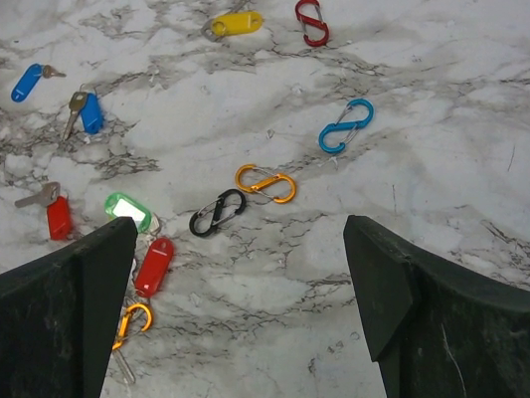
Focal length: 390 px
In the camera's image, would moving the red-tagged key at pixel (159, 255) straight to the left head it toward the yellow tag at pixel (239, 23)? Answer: No
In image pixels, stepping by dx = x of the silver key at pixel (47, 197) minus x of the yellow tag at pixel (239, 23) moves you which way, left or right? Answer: Left
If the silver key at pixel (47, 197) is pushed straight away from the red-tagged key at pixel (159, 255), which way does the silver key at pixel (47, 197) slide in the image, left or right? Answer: Left
